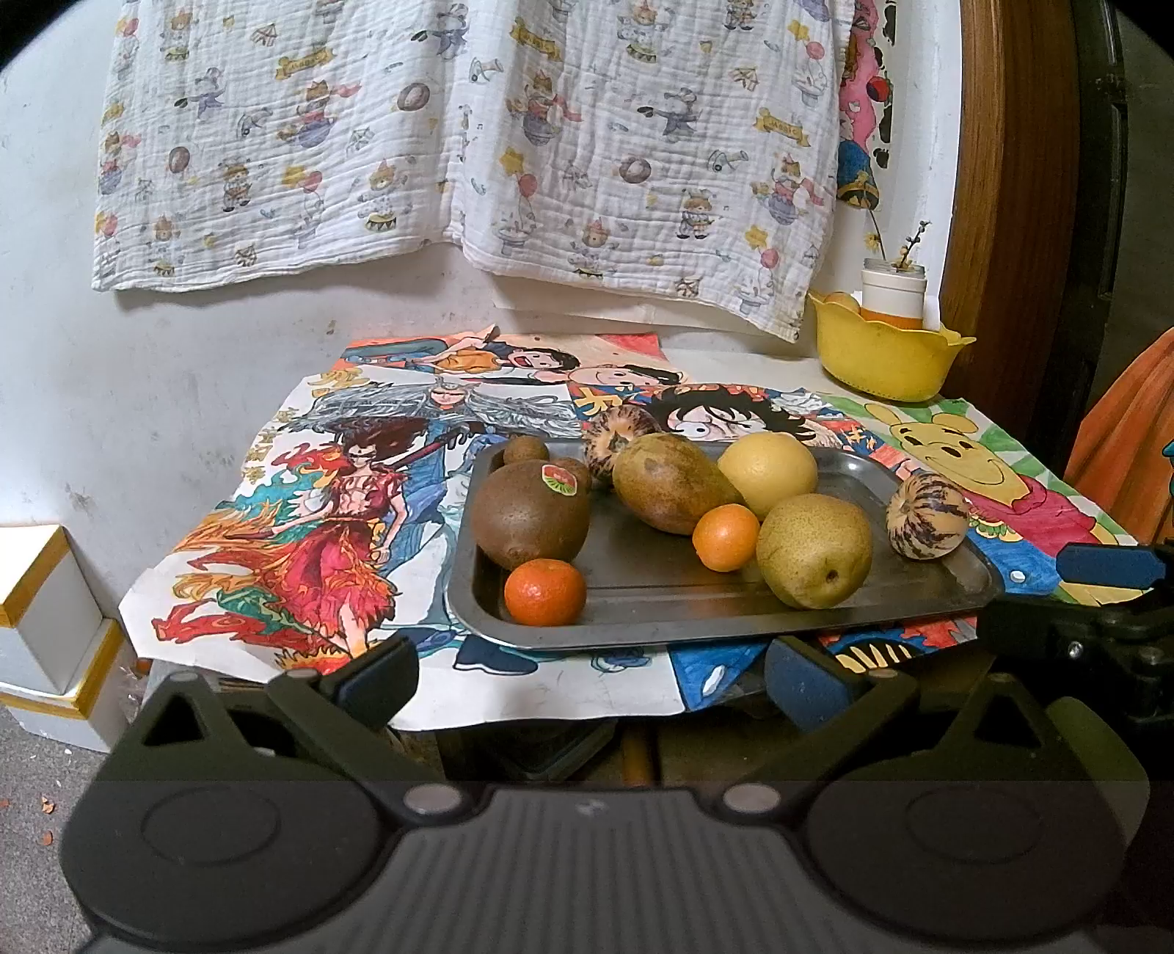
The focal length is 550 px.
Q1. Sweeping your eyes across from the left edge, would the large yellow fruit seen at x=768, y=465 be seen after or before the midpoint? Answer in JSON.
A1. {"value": "after"}

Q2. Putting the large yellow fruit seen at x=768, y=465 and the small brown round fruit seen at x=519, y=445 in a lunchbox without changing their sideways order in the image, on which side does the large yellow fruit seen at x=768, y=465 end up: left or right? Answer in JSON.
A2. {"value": "right"}

